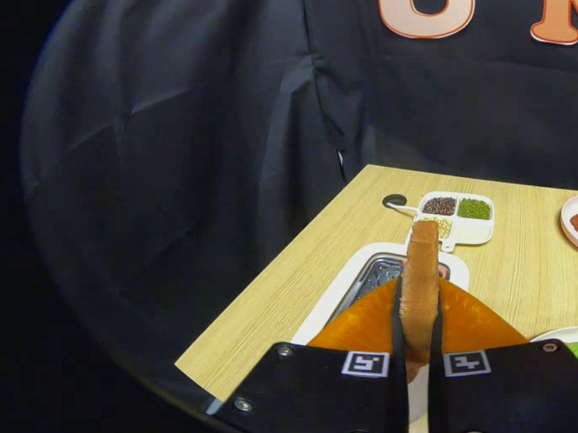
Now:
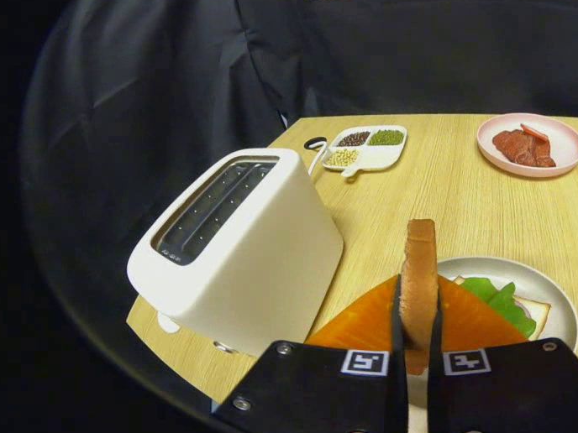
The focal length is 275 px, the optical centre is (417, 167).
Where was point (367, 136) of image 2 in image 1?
[453, 204]
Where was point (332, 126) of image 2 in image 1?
[408, 182]
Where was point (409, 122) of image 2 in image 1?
[489, 191]
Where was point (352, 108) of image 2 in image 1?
[415, 157]
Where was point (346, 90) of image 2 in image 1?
[414, 137]
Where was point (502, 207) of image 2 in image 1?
out of view
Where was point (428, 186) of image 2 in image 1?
[521, 265]
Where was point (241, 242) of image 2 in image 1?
hidden
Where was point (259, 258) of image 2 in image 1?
hidden
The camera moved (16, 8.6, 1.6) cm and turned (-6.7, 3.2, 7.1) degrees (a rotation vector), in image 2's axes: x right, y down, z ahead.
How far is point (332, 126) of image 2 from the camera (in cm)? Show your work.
Match in image 1: (408, 182)
Lens distortion: too large to triangulate
Depth ≈ 69.6 cm
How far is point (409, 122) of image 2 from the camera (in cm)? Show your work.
Match in image 1: (489, 191)
Lens distortion: too large to triangulate
Depth ≈ 66.0 cm
